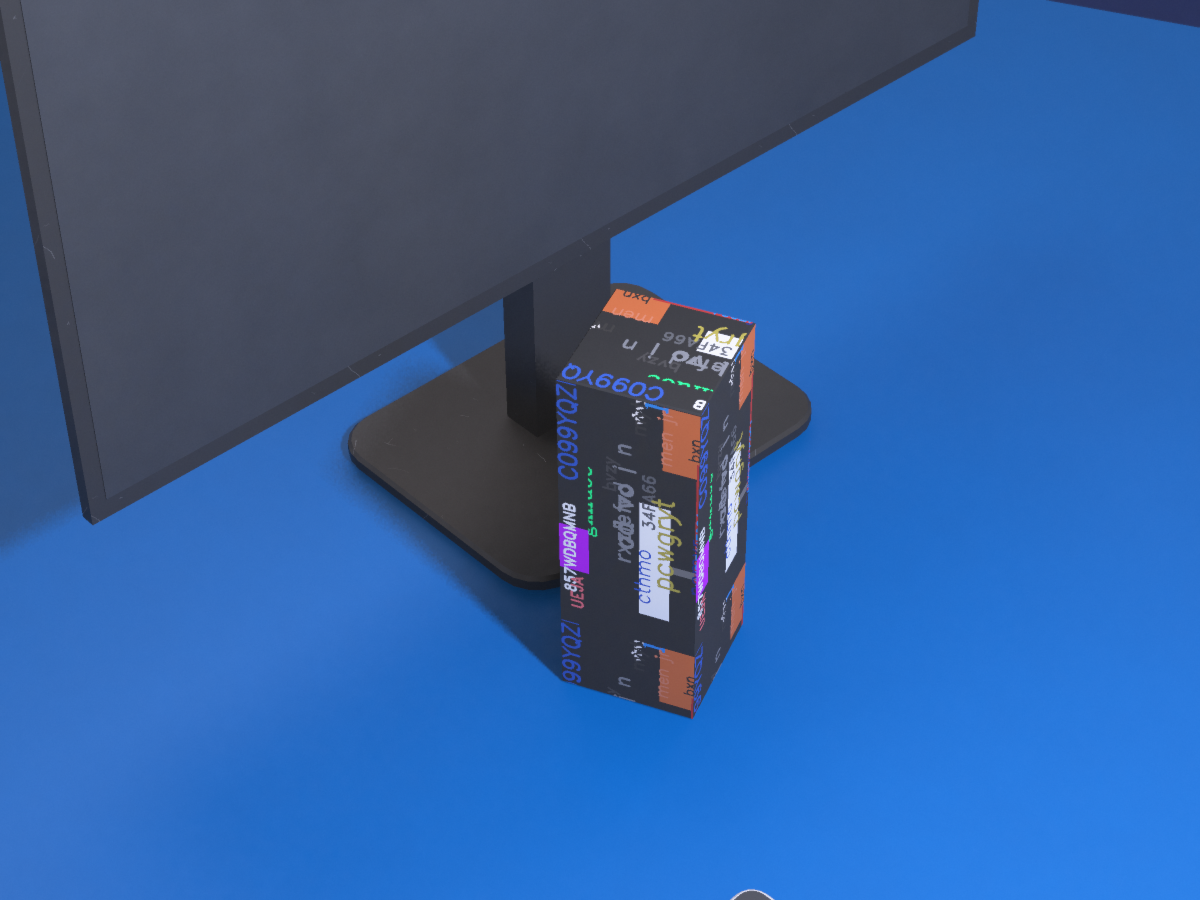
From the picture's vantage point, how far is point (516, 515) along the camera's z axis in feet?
4.588

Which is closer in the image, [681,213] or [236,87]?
[236,87]

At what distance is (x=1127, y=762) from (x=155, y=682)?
0.481 meters

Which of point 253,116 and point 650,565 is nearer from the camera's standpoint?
point 253,116

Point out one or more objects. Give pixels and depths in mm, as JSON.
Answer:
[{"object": "monitor", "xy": [391, 213], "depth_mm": 1258}]

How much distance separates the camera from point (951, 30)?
1.514 m

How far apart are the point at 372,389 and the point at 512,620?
204mm

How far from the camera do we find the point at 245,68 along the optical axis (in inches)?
45.14

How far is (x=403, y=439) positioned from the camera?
1446 mm

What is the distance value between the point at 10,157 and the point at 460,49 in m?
0.531

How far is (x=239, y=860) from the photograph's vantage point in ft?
4.049

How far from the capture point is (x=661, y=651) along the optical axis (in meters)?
1.278

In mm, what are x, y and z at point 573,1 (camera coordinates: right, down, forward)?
(-13, -216, 1274)

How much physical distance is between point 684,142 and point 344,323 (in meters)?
0.228

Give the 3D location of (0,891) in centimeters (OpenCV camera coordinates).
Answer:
(-27.7, 20.4, 122.1)

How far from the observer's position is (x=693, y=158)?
4.603 feet

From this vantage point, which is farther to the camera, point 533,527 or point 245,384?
point 533,527

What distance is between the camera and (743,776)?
127.2cm
